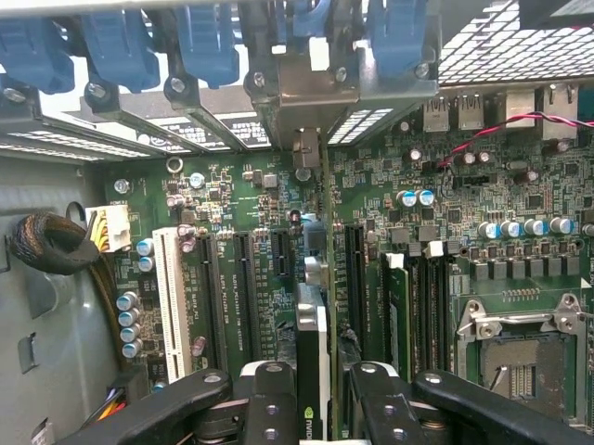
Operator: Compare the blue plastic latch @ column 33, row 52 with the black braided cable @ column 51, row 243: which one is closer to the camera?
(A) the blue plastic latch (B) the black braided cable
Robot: (A) the blue plastic latch
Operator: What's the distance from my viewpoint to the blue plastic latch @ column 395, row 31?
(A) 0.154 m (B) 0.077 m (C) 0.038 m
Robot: (B) 0.077 m
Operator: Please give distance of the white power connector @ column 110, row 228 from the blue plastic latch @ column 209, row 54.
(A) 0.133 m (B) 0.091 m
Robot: (A) 0.133 m
